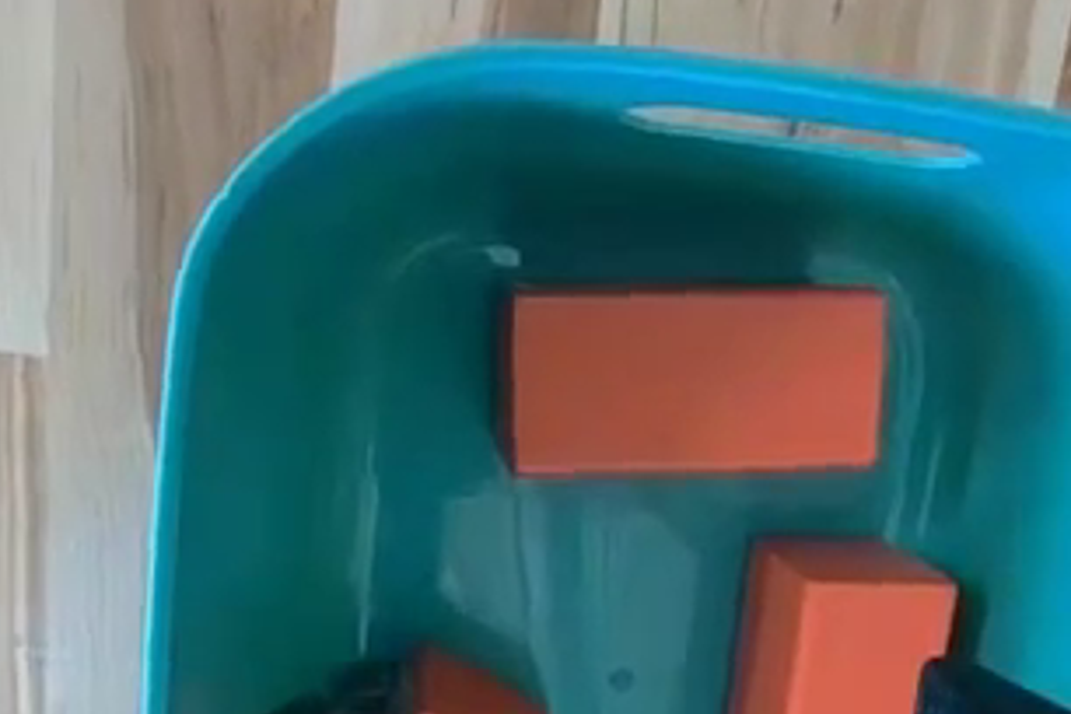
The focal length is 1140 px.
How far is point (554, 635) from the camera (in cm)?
22.0
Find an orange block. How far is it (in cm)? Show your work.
Location: (719, 379)
Edges: (508, 384), (879, 379)
Apparent size = √((879 − 508)² + (384 − 379)²) = 371 px
True size ≈ 6.0 cm
Distance = focal length × true size ÷ apparent size = 1140 × 6.0 ÷ 371 = 18.4 cm
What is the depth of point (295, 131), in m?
0.116
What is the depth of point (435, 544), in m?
0.211
